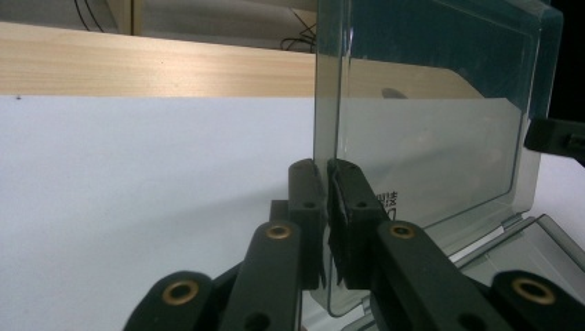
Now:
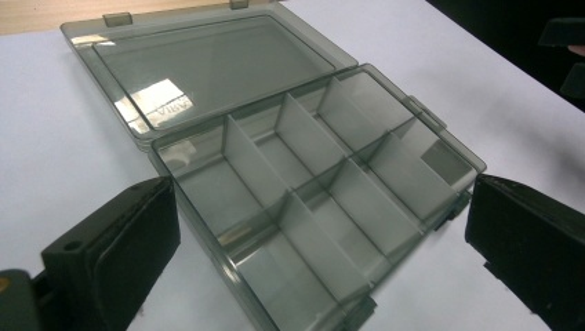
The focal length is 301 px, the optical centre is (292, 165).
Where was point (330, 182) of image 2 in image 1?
out of view
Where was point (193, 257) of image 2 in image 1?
out of view
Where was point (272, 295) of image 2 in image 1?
out of view
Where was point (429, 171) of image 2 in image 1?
out of view
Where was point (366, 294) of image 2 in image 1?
out of view
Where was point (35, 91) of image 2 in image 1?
[160, 176]
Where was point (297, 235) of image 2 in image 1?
out of view
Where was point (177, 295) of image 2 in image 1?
out of view
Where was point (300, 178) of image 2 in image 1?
out of view
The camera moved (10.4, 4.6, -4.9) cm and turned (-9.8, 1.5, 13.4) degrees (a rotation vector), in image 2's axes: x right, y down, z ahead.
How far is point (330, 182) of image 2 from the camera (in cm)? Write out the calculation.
In image 1: out of view, so can't triangulate
Depth ≈ 21.2 cm
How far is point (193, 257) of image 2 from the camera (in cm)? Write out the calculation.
In image 1: out of view, so can't triangulate
Depth ≈ 17.2 cm
